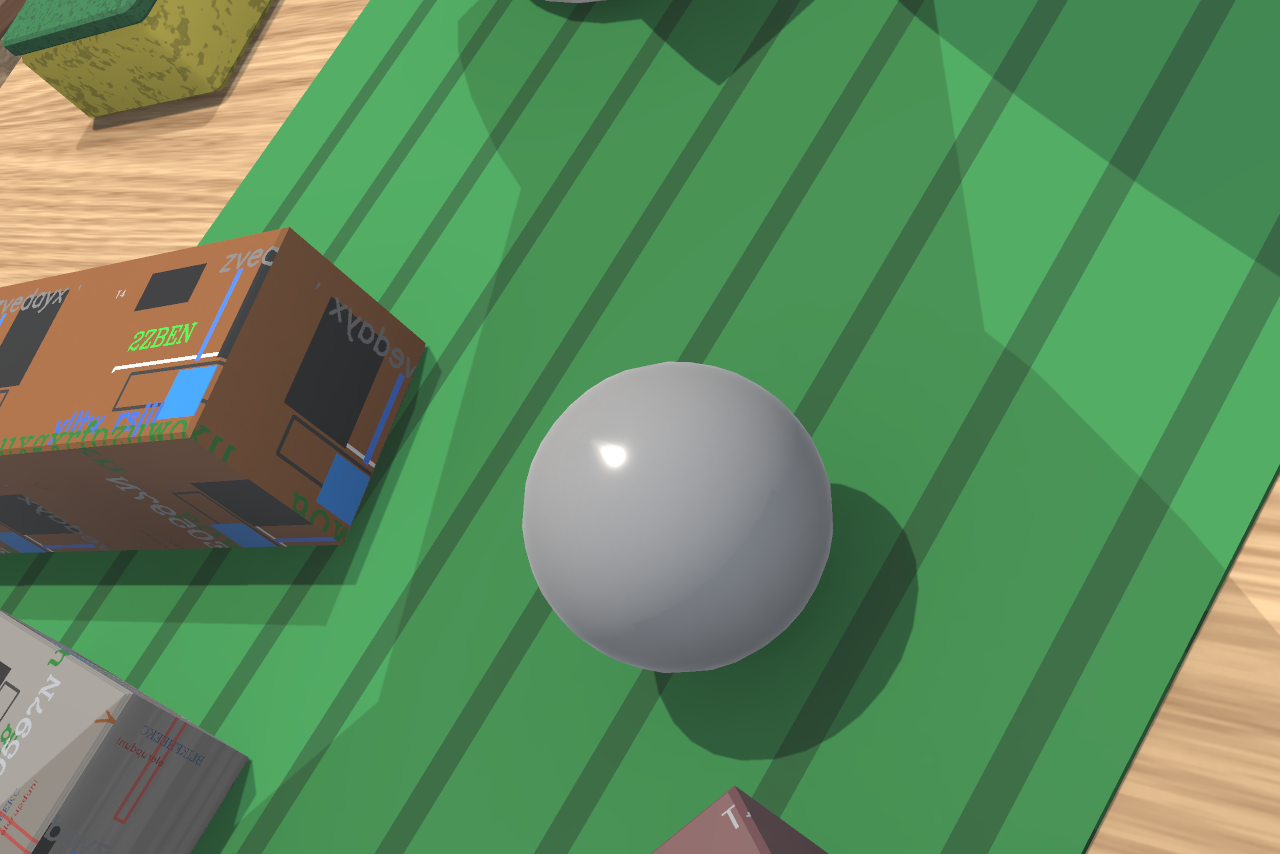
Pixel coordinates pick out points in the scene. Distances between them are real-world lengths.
range the spot at pixel [163, 45] to the spot at pixel [317, 317] - 0.166 m
the ball at [677, 517] depth estimate - 0.214 m
depth reading for the spot at pixel [79, 319] - 0.336 m
